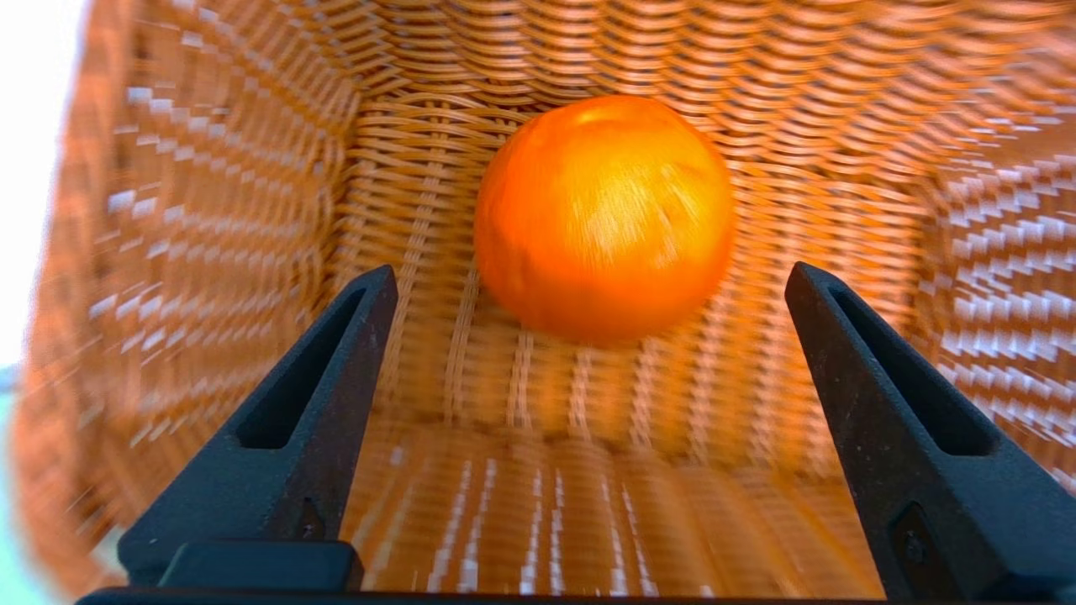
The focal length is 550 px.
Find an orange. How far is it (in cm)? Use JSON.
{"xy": [604, 213], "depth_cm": 14.5}
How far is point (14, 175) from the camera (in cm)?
20.9
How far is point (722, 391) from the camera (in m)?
0.21
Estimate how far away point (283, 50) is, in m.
0.16
